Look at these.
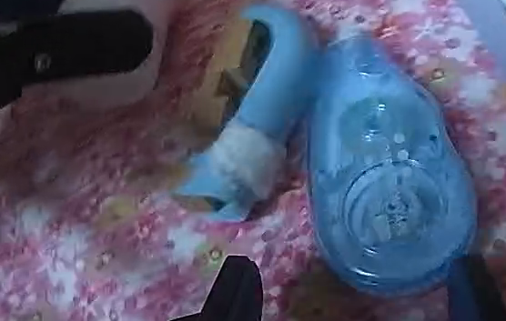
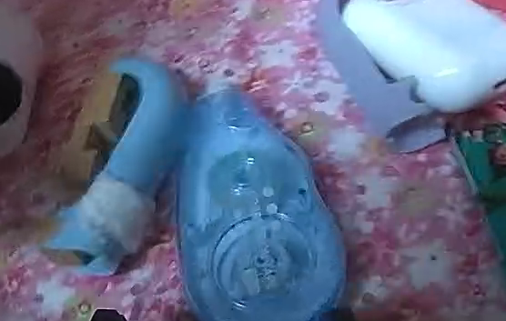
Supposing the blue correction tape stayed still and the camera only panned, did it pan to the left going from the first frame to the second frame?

no

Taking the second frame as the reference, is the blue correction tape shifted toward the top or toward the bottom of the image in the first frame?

toward the top

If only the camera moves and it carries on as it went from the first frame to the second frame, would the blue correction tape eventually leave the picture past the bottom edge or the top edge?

the bottom edge

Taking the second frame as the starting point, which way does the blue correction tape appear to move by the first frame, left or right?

right

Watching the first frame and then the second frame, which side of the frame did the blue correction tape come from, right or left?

right

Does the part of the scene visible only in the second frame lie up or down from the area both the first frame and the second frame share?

up

